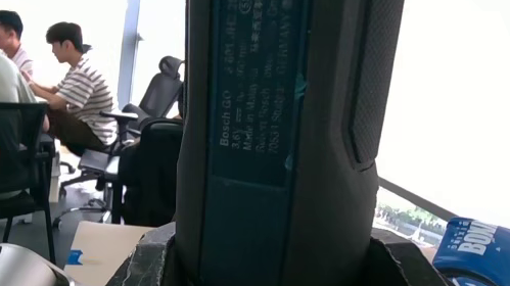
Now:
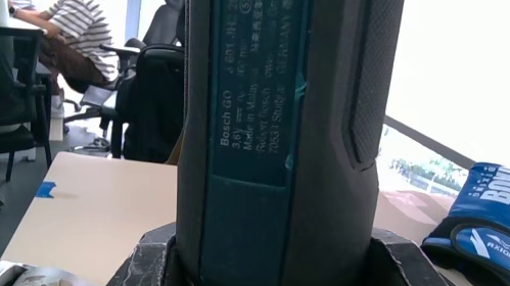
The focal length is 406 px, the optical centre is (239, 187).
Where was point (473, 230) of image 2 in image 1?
[453, 279]
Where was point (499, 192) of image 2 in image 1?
[473, 244]
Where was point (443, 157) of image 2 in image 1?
[426, 210]
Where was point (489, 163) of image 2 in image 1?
[462, 218]
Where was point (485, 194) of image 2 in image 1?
[462, 246]
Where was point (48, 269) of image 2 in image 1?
out of view
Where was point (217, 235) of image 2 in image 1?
on the gripper
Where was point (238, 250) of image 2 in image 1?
on the gripper
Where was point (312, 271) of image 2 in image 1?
on the gripper
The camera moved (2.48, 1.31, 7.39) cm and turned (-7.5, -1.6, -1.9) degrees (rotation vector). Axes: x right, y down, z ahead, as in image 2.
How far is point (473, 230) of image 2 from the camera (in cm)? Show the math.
Match in image 1: (453, 279)
Lens distortion: small
Without the rotation = (453, 279) rotated by (7.5, 1.6, 1.9) degrees = (461, 233)
Disparity in x = 461 − 473 = -12 px
Pixels from centre = 461 − 239 = 222 px
Depth = (focal length × move right − pixels from centre × move ahead) ÷ disparity = (406 × 2.48 − 222 × 7.39) ÷ (-12) = (1006.88 − 1640.58) ÷ (-12) = -633.7 ÷ (-12) = 52.8 cm
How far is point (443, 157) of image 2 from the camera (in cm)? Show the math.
Match in image 1: (426, 210)
Lens distortion: small
Without the rotation = (426, 210) rotated by (7.5, 1.6, 1.9) degrees = (440, 163)
Disparity in y = 163 − 157 = 6 px, too small to triangulate
Depth ≈ 100.0 cm
